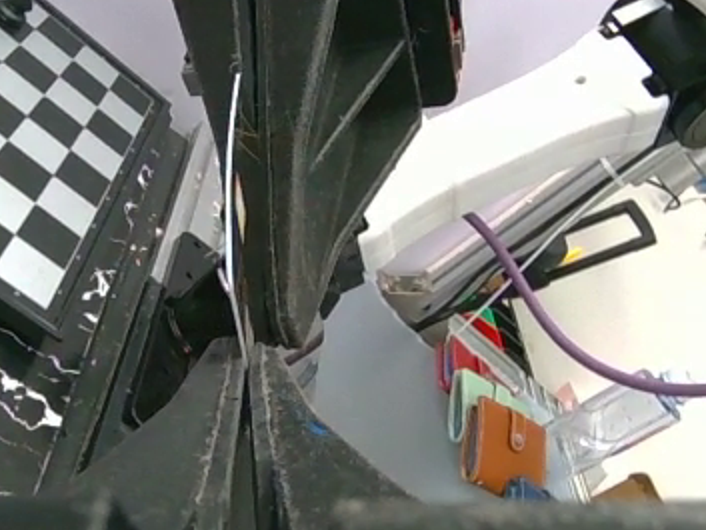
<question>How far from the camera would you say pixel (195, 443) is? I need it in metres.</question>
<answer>0.091</answer>
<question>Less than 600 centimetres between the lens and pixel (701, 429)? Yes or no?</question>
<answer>Yes.</answer>
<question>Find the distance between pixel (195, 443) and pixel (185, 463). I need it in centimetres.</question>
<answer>0.6</answer>
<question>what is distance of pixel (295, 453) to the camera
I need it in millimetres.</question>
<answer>90</answer>
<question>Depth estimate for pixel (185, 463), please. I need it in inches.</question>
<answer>3.4</answer>
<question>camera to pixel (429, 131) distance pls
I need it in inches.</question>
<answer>18.3</answer>
